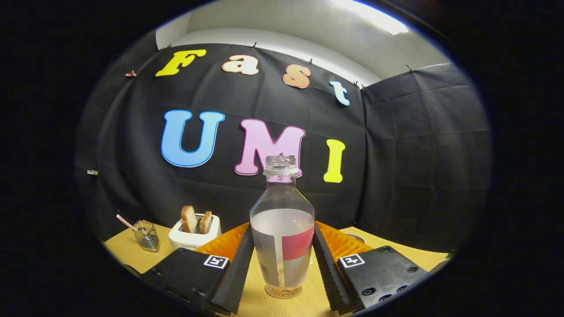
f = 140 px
[INFO] camera range to the surface at (x=263, y=133) (metres): 0.67
[INFO] distant one of the bottle near (x=282, y=237), the white toaster near (x=195, y=236): white toaster
[INFO] the surface at (x=257, y=152) observed depth (metres): 0.65
[INFO] the surface at (x=391, y=167) z distance from camera (metres): 0.88
[INFO] distance from the surface at (x=214, y=145) to the white toaster near (x=195, y=236) (metres): 0.45
[INFO] deeper of the surface at (x=267, y=243) and the surface at (x=279, y=83): surface at (x=279, y=83)
